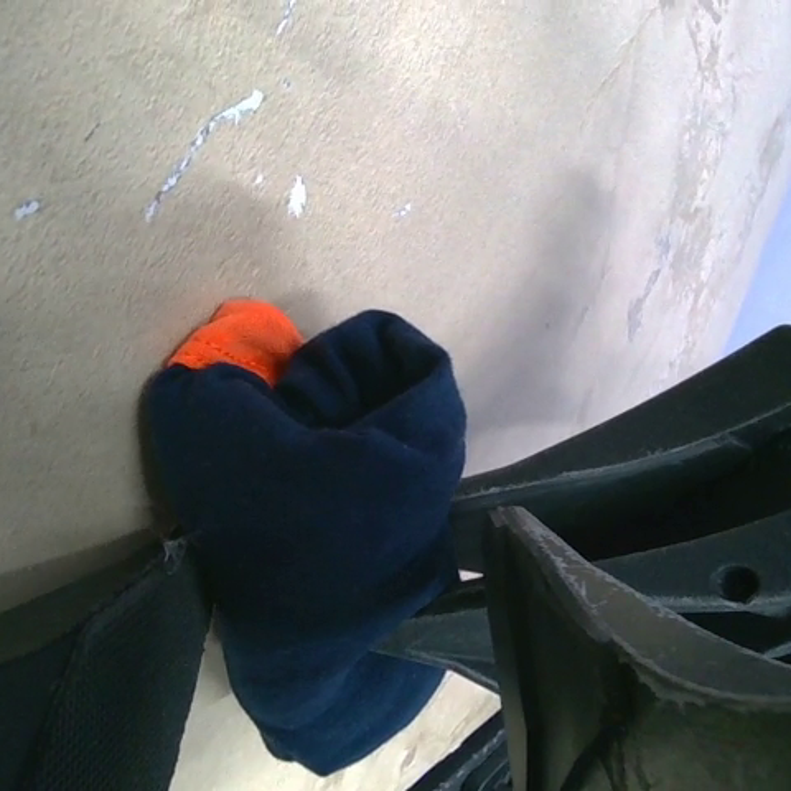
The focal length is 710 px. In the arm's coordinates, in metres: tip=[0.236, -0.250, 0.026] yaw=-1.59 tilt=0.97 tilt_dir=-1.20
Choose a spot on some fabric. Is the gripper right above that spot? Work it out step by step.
Fabric: pixel (308, 462)
Going straight down, the gripper lands at: (362, 522)
Offset right in the picture ~ -0.020 m
Offset up in the picture ~ 0.027 m
Picture right, in the arm's axes = (cos(yaw), sin(yaw)) = (cos(-1.59), sin(-1.59)) = (-0.019, -1.000)
Picture up, in the arm's axes = (-sin(yaw), cos(yaw)) = (1.000, -0.019)
Move = offset right * picture right + offset up * picture up = -0.020 * (-0.019, -1.000) + 0.027 * (1.000, -0.019) = (0.027, 0.019) m
New position = tip + move = (0.236, -0.250) + (0.027, 0.019) = (0.263, -0.231) m
Length of the move = sqrt(0.027**2 + 0.019**2) = 0.033 m
Lined up (within 0.02 m)? 0.033 >= 0.02, so no
